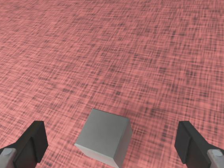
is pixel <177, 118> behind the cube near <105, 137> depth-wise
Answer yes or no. yes
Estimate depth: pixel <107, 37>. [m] 0.299m
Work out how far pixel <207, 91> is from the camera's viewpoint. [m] 0.197m
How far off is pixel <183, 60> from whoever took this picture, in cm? 23.3cm
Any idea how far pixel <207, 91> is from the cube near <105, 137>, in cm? 13.5cm
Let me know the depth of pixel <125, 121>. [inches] 5.9in
